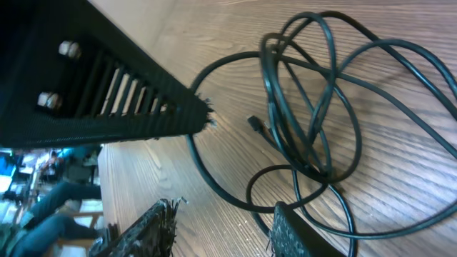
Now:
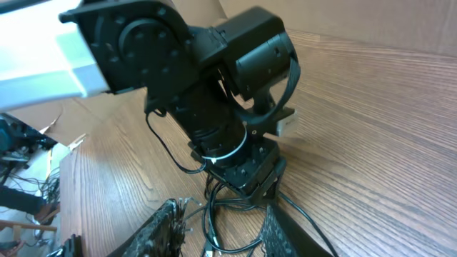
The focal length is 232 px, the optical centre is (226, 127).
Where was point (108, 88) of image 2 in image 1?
moved
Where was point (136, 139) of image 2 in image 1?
hidden
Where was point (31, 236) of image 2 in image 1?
hidden
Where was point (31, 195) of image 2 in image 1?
hidden
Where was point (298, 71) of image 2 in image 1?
moved
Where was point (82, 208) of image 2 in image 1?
[115, 197]
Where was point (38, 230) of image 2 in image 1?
hidden
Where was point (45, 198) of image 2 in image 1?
hidden
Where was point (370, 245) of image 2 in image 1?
[417, 195]
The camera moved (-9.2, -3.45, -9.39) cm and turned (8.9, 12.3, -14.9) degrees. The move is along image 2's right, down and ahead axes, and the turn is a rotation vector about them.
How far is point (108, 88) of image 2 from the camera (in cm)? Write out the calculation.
Match in image 1: it moved, so can't triangulate
Depth by eye ≈ 16.4 cm
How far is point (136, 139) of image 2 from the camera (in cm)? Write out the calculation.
Match in image 1: hidden, so can't triangulate
Depth by eye ≈ 67.4 cm
